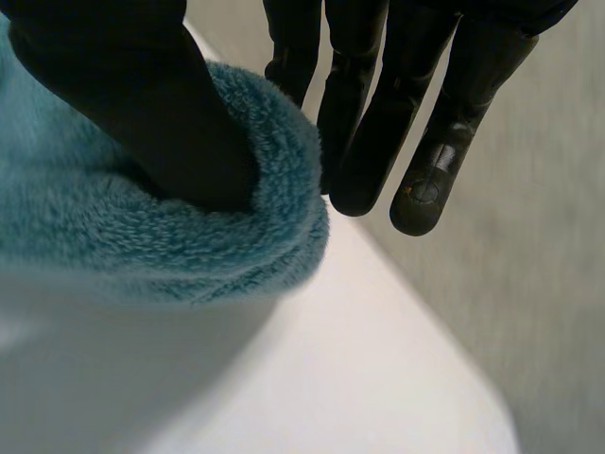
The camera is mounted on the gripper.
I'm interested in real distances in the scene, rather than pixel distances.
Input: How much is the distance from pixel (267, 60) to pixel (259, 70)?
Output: 24 millimeters
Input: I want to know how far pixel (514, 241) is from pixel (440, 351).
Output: 204 millimeters
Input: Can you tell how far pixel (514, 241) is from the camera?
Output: 567 millimeters
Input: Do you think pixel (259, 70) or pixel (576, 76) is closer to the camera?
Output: Pixel (576, 76)
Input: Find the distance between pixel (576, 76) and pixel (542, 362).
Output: 426 millimeters
